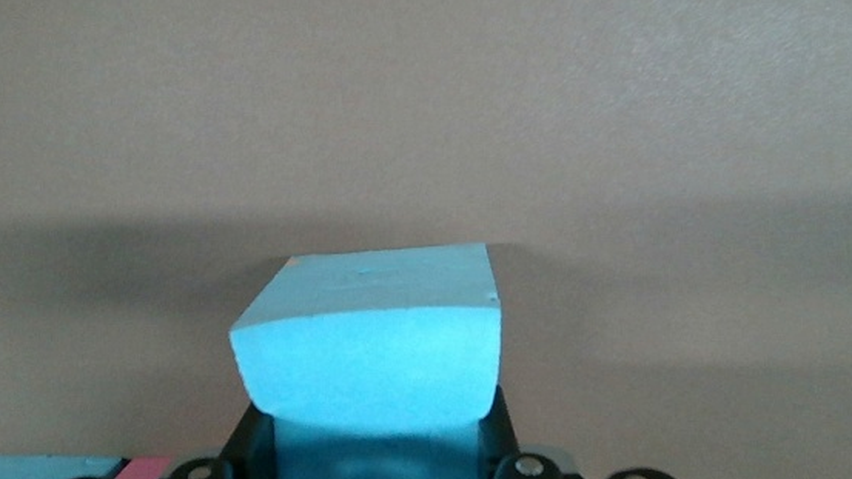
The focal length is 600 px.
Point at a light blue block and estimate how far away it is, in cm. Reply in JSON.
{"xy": [376, 341], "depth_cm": 12.9}
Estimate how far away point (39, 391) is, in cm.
22.3
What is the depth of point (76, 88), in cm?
21.3
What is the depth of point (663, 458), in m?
0.210
